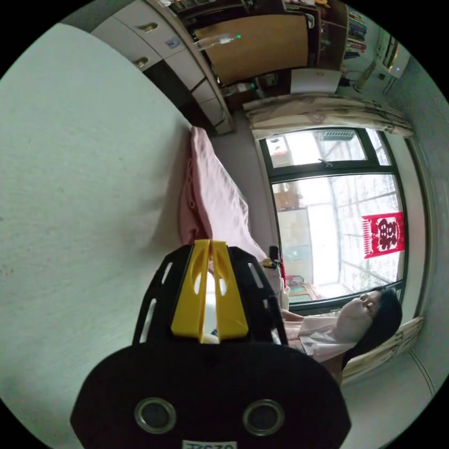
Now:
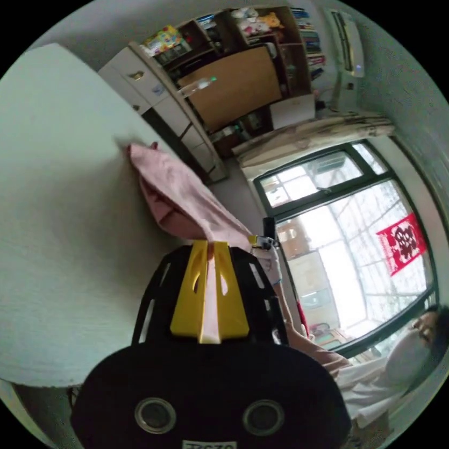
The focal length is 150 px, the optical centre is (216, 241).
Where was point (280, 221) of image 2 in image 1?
[279, 182]
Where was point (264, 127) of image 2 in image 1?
[279, 86]
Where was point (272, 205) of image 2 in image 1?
[274, 166]
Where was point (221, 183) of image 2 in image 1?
[226, 136]
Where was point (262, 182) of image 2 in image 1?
[268, 141]
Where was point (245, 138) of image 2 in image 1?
[259, 96]
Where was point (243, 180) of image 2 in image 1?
[250, 138]
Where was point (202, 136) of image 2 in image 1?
[215, 91]
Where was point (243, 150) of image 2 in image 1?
[254, 107]
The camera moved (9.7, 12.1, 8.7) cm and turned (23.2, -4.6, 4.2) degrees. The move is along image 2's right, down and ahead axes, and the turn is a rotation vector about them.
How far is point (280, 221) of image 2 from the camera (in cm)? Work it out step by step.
In image 1: (279, 182)
Lens distortion: too large to triangulate
Depth by eye ≈ 129.7 cm
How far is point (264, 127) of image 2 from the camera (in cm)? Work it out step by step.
In image 1: (279, 86)
Lens distortion: too large to triangulate
Depth by eye ≈ 107.6 cm
